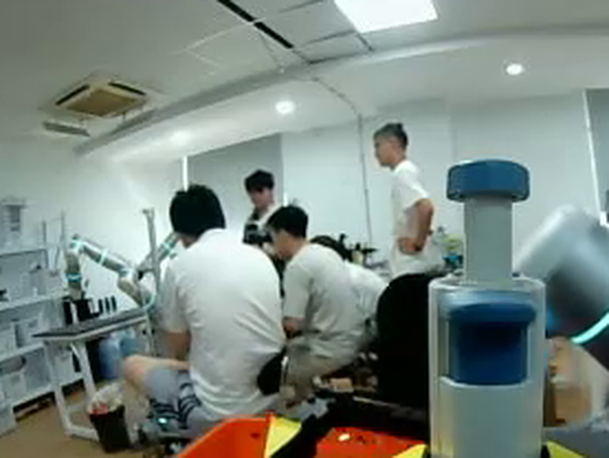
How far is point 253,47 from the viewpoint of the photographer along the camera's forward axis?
3.536 meters

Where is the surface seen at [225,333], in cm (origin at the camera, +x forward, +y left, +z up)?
(153.3, 27.8, -33.4)

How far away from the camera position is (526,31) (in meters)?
3.221

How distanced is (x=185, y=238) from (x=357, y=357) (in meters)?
1.086

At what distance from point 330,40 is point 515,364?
3.772 m

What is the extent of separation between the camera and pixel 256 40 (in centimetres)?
342.8

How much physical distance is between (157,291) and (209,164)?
12.228ft

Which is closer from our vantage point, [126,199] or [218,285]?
[218,285]

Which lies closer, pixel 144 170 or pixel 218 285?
pixel 218 285

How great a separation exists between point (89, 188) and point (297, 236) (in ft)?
12.988

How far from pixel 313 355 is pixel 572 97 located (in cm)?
424.8

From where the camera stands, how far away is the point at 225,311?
1.555 m

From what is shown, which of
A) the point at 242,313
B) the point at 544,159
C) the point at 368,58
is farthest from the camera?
the point at 544,159

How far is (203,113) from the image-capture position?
183.82 inches

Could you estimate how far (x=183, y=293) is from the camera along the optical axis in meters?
1.588

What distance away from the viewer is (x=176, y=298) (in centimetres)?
161.0

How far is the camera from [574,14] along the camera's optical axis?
114.79 inches

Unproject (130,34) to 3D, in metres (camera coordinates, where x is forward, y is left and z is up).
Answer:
(2.938, 1.326, 1.321)

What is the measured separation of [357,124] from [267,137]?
1261 mm

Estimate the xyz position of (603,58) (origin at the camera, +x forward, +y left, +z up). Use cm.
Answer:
(342.6, -256.4, 166.3)

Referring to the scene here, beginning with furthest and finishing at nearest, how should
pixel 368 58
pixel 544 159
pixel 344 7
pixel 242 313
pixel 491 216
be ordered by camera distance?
pixel 544 159 > pixel 368 58 > pixel 344 7 > pixel 242 313 > pixel 491 216

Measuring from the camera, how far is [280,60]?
12.784 ft

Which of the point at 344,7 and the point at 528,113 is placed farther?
the point at 528,113
